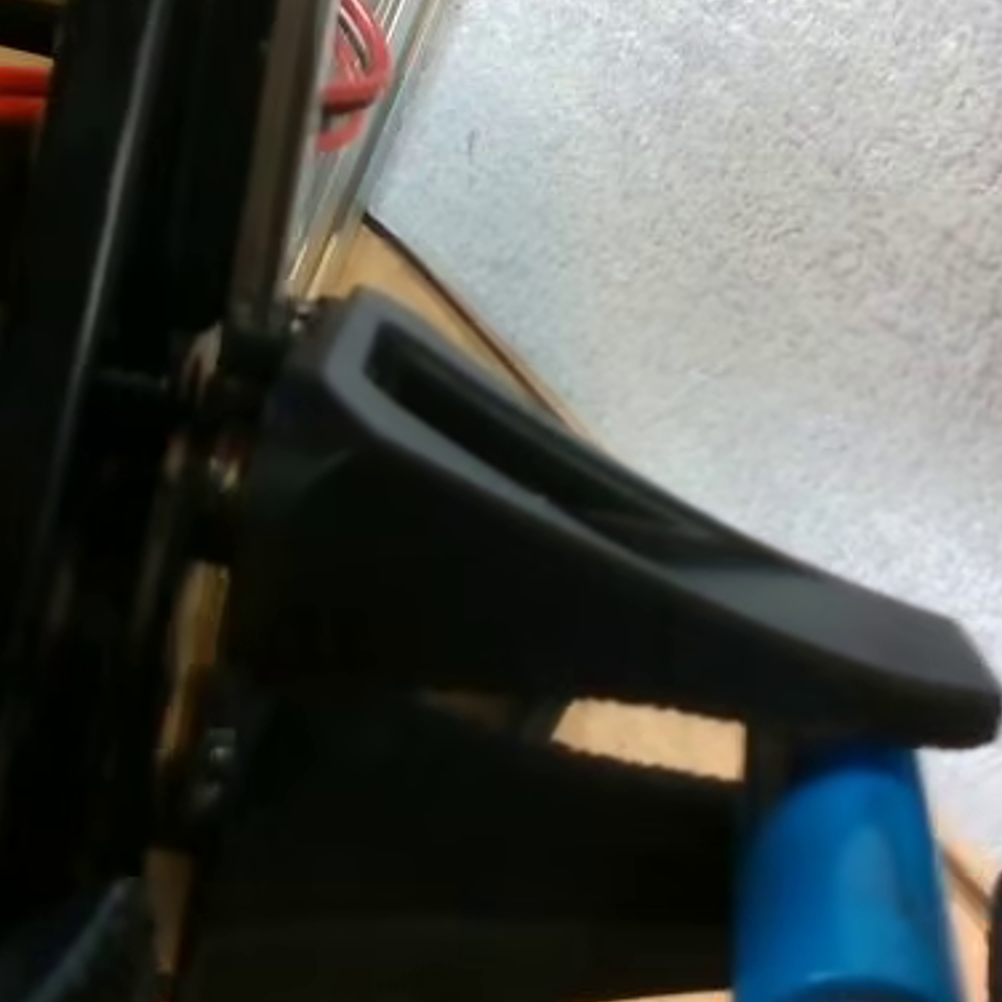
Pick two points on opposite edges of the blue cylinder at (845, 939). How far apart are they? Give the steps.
Actual size ≈ 1.8 cm
Edge pixels: (736, 939), (950, 939)
Size in the image = 950 - 736 = 214 px
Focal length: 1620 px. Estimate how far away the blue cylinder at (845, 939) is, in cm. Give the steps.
Distance = focal length * actual size / size in the image = 1620 * 1.8 / 214 = 13.6 cm
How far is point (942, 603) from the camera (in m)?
0.404
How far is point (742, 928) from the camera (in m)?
0.143
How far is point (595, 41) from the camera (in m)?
0.518
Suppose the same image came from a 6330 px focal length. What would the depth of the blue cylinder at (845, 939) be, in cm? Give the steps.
Distance = focal length * actual size / size in the image = 6330 * 1.8 / 214 = 53.2 cm
